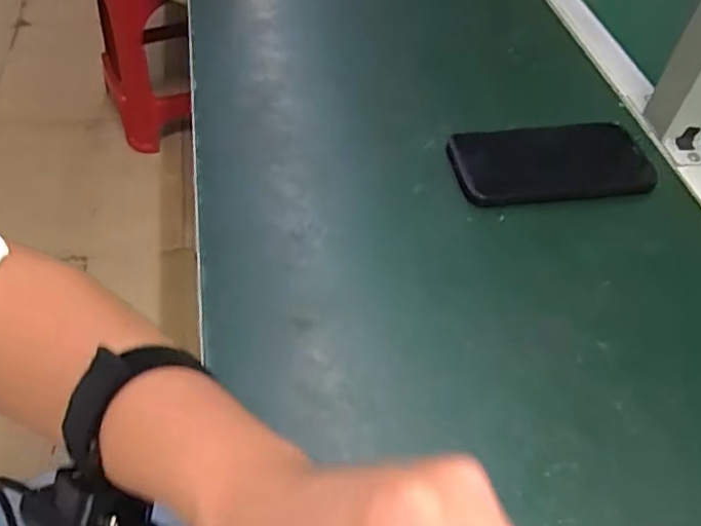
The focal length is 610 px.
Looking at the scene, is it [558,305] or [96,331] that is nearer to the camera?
[96,331]

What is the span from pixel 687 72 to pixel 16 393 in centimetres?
52.7

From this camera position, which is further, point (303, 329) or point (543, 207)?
point (543, 207)

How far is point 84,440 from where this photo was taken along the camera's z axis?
261 mm

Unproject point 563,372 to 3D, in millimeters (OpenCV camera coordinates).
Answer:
(134, 69, 384)

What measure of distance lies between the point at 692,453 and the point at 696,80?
0.294m

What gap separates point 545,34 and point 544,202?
29.4 centimetres

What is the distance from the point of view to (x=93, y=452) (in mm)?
259

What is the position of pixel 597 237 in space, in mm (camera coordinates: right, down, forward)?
(183, -19, 454)

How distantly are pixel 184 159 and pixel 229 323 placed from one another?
1.297 m

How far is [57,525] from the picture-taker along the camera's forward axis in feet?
0.882

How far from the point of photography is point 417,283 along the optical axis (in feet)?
1.360

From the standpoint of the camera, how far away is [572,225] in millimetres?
458

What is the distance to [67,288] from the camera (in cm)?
32.5

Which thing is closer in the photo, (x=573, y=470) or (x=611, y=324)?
(x=573, y=470)

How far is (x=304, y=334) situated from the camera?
38.9 cm

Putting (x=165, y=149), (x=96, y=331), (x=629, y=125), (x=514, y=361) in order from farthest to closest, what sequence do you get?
(x=165, y=149), (x=629, y=125), (x=514, y=361), (x=96, y=331)

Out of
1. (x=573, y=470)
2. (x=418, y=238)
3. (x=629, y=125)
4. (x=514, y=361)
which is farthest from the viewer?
(x=629, y=125)

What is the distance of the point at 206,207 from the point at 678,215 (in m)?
0.365

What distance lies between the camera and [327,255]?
0.431 meters

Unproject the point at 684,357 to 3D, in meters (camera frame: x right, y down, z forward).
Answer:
(0.218, 0.061, 0.401)

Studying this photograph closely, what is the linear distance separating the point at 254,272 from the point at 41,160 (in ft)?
5.385

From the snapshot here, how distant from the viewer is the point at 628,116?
0.543 m
